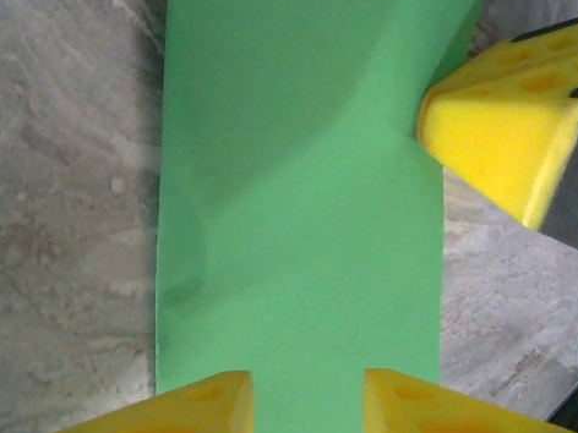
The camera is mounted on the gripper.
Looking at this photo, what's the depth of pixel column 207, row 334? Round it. About 11 centimetres from the camera.
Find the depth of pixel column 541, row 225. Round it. Pixel column 541, row 225 sits about 12 centimetres away.
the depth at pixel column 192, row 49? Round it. Estimated at 8 centimetres.
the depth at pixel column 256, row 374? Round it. It's about 12 centimetres away.
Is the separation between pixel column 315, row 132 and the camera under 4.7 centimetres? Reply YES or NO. NO
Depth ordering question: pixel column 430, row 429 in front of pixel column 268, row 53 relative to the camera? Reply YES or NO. YES
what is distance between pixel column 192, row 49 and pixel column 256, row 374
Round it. It's about 8 centimetres.
